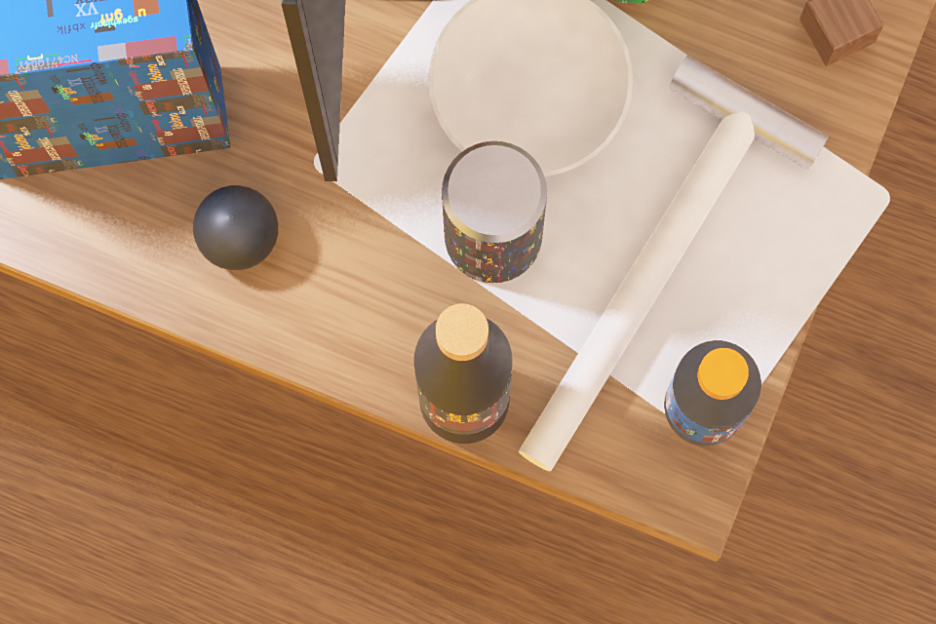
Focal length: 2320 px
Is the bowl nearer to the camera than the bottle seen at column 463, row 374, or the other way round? bottle
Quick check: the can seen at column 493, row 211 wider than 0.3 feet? No.
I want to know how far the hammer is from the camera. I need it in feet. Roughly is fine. 5
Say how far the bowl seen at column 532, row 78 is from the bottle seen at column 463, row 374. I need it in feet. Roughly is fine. 1
